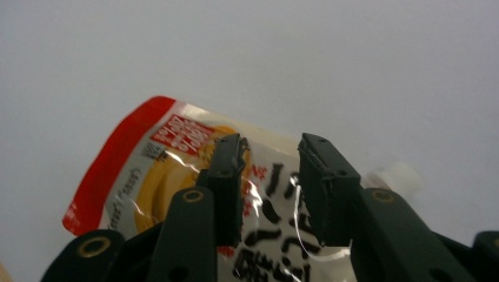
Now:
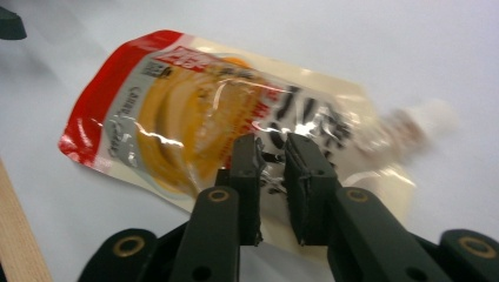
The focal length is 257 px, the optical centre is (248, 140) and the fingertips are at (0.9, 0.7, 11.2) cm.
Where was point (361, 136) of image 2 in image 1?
[148, 59]
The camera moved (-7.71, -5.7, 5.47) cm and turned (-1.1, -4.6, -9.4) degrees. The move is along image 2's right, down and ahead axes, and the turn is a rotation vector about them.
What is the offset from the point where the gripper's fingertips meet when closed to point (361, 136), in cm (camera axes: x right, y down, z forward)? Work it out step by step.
Same point in image 1: (148, 59)
Lens distortion: small
Without the rotation = (148, 59) rotated by (1.1, 4.6, 9.4) degrees = (185, 42)
Parallax in x = 185 − 361 = -176 px
Pixels from centre = 185 − 248 = -63 px
Depth = (focal length × move right − pixels from centre × move ahead) ÷ parallax = (257 × (-7.71) − (-63) × 5.47) ÷ (-176) = (-1981.47 − (-344.61)) ÷ (-176) = -1636.86 ÷ (-176) = 9.3 cm
Right of the camera = (x − centre x) × depth ÷ focal length = (361 − 248) × 9.3 ÷ 257 = 4.1 cm
Down from the camera = (y − centre y) × depth ÷ focal length = (136 − 140) × 9.3 ÷ 257 = -0.1 cm
Offset = (right, down, depth) − fingertips = (4.1, -0.1, 9.3) − (0.9, 0.7, 11.2) = (3.2, -0.8, -1.9) cm
If I closed now, would that point be between the fingertips? maybe
